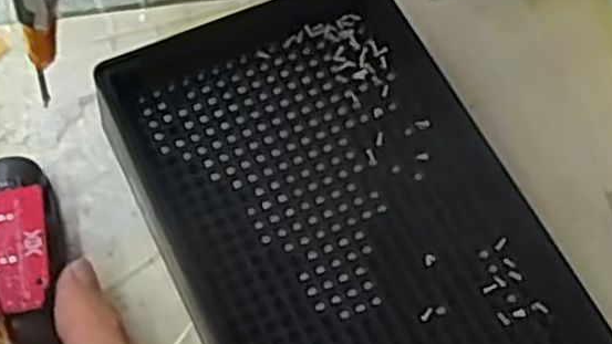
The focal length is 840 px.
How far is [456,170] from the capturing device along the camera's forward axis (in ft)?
0.801

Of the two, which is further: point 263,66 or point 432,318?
point 263,66

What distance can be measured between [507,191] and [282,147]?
64 millimetres

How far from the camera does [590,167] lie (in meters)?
0.265

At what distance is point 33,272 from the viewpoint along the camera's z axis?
217 mm

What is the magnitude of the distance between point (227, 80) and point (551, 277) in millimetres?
108

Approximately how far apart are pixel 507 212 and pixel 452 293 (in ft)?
0.097

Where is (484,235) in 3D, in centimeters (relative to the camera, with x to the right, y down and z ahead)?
(4.9, 1.8, 23.6)

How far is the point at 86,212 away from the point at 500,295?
121mm

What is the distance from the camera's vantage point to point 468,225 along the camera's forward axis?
23.7 centimetres

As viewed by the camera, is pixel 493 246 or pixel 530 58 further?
pixel 530 58

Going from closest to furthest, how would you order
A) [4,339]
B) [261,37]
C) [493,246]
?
1. [4,339]
2. [493,246]
3. [261,37]

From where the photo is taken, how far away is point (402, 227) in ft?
0.772

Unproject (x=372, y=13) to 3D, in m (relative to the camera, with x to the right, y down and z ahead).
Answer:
(0.020, -0.047, 0.262)

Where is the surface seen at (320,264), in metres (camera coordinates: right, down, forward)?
(0.004, 0.025, 0.228)

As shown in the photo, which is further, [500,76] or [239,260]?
[500,76]

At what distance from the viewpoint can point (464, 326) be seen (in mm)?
222

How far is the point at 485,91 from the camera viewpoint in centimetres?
27.7

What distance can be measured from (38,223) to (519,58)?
0.161 metres

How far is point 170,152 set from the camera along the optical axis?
0.791ft

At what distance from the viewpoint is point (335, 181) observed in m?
0.241

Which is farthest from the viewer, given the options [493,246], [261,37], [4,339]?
[261,37]
